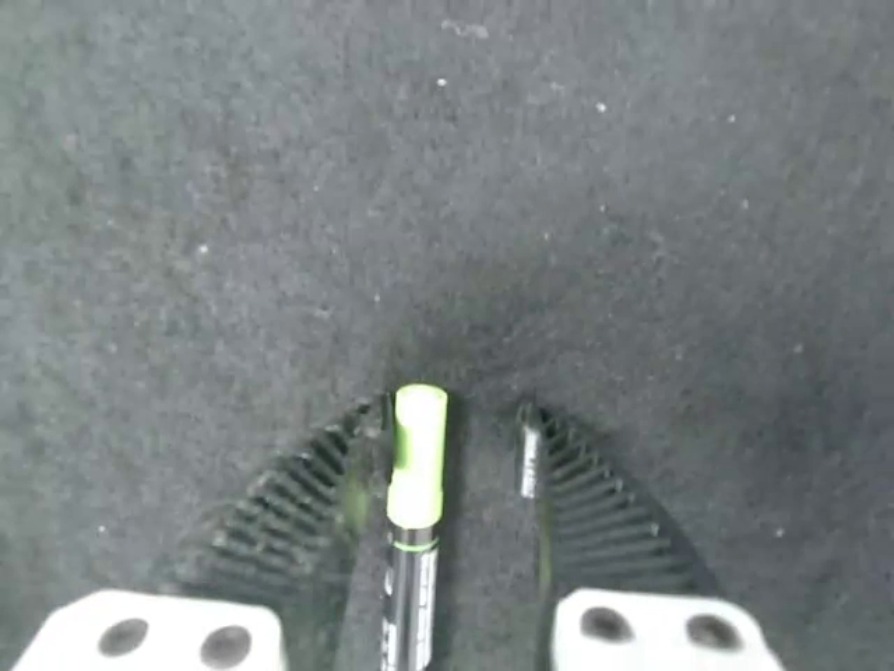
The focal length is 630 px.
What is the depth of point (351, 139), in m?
0.10
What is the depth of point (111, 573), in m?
0.14
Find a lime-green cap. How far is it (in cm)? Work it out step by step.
Pixel: (418, 446)
Edges: (414, 529), (421, 385)
Span in pixels = √((421 − 414)² + (529 − 385)²) = 144 px
Physical span ≈ 2.7 cm
Distance from the camera = focal length × physical span ÷ span in pixels = 630 × 2.7 ÷ 144 = 11.8 cm
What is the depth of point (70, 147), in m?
0.10
